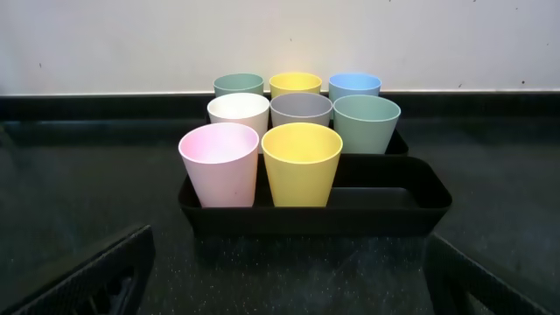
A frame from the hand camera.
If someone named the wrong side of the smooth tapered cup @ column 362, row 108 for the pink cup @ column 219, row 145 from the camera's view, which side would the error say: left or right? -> Right
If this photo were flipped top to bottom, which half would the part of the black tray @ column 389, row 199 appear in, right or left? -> Right
